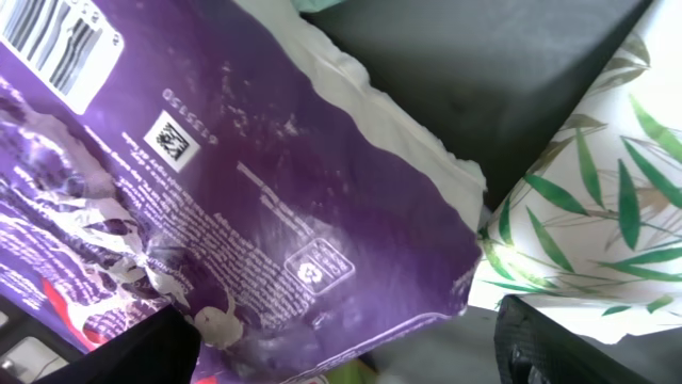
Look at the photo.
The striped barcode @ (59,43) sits 8.6 cm from the gripper's fingertips.
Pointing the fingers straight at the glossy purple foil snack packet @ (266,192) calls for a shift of 1.4 cm left and 4.2 cm up.
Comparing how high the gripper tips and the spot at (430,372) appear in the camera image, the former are higher.
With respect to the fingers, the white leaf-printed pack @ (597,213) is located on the right.
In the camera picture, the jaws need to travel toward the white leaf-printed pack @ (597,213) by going up.
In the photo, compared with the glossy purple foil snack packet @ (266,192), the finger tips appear lower.
